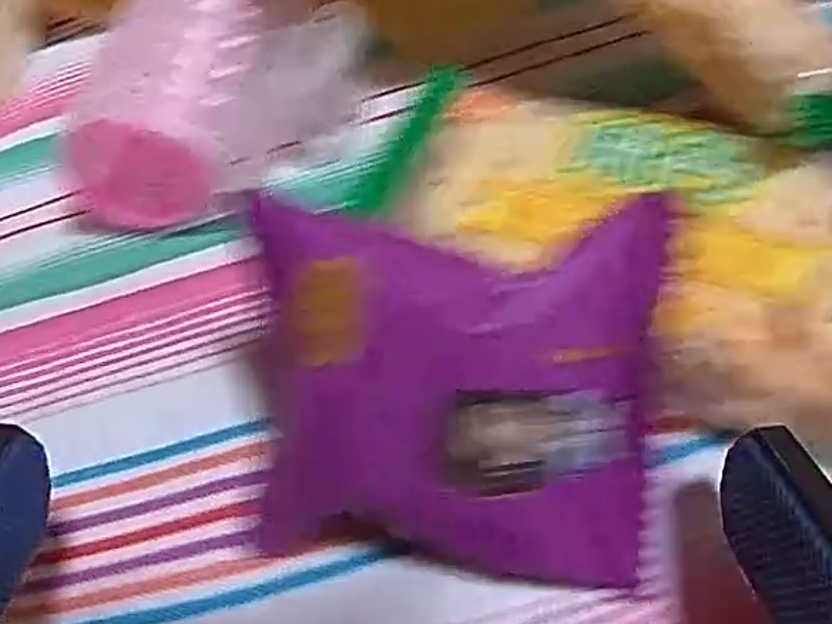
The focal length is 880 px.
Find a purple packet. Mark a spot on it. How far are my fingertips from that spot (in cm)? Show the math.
Where the fingertips would meet: at (389, 425), depth ≈ 12.9 cm
Purple packet: at (470, 408), depth ≈ 10.6 cm
Forward = object depth - fingertip depth = 10.6 - 12.9 = -2.3 cm
Right of the fingertips ≈ 1.0 cm
Down from the fingertips ≈ -0.9 cm
Straight-line distance = √(forward² + right² + down²) = √((-2.3)² + 1.0² + (-0.9)²) = 2.7 cm
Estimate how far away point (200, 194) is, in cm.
17.4
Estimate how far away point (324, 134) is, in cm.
19.5
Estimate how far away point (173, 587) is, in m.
0.126
